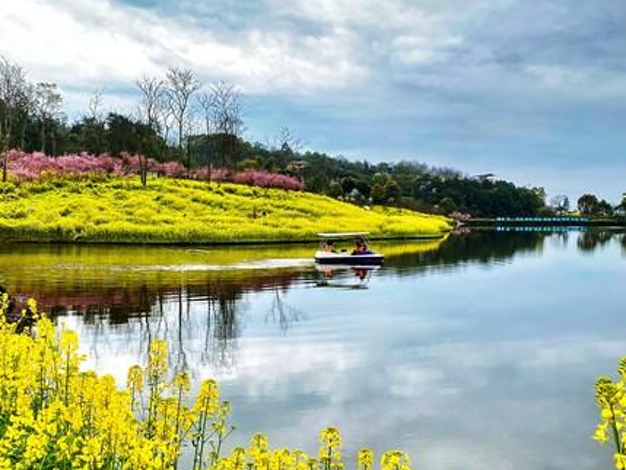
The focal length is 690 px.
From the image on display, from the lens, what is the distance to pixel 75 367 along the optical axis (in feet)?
27.9

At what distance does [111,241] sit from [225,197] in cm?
2504

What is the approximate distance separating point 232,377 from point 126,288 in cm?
1453

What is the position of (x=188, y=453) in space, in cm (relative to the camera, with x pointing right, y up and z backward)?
(-214, -376, -1180)

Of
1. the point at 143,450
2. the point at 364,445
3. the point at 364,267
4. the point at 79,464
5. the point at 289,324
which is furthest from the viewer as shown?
the point at 364,267

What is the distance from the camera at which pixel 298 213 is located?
7737 centimetres

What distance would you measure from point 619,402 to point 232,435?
9.16m

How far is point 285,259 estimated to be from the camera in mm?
46956

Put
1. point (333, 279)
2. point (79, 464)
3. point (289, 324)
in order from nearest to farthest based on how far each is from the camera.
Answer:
point (79, 464), point (289, 324), point (333, 279)

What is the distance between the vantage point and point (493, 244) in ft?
250

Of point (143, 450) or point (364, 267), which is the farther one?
point (364, 267)

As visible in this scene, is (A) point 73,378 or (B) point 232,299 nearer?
(A) point 73,378

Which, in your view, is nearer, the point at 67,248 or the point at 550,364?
the point at 550,364

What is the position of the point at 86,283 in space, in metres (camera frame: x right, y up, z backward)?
(-10.10, -2.18, -30.41)

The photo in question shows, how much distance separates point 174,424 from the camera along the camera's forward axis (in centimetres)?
755

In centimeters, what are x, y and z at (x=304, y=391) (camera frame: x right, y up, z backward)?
(-20, -358, -1569)

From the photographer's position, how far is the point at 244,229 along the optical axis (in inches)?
2393

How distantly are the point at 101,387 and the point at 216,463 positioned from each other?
69.1 inches

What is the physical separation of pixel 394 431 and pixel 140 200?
6004 centimetres

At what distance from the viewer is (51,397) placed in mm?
8783

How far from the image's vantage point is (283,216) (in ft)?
243

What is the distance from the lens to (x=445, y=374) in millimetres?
17983

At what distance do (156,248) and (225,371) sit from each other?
3538cm
